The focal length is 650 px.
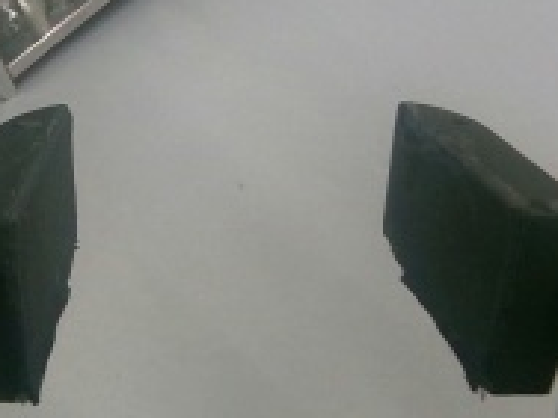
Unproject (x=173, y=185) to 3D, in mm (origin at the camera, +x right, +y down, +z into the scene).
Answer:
(-35, -8, 210)

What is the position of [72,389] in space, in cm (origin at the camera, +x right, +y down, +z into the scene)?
(-5.7, 5.0, 17.4)

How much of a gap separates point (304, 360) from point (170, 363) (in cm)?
3.6

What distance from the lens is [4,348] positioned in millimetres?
74

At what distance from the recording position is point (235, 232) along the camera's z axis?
7.89 inches

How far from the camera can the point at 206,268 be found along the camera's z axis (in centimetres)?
19.4

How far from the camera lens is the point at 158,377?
17.7 centimetres

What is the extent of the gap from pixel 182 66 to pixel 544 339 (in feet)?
0.60

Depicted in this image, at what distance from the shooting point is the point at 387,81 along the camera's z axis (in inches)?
9.15

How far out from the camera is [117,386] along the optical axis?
17.5 centimetres

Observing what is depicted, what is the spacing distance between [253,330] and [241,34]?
0.12m

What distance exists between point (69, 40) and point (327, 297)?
0.15m

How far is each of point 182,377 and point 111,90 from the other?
11.2 cm

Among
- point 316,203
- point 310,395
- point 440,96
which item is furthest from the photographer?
point 440,96

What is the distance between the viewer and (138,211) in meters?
0.20

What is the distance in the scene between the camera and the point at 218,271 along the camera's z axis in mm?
193

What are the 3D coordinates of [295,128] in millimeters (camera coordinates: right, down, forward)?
(5, -27, 222)

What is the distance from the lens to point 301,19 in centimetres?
25.1

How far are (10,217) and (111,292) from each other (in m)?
0.12

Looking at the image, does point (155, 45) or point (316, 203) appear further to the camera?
point (155, 45)

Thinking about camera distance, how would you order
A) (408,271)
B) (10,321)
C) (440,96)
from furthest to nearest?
(440,96) → (408,271) → (10,321)

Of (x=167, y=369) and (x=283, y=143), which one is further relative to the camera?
(x=283, y=143)

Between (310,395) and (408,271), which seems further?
(310,395)
